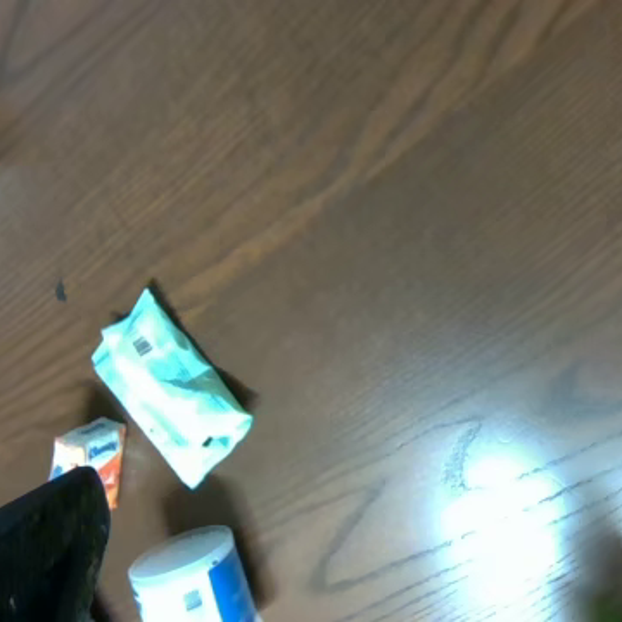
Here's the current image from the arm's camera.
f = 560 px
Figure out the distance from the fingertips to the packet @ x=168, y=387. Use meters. 0.352
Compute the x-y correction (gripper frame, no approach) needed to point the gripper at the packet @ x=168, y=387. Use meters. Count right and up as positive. (-0.157, -0.152)
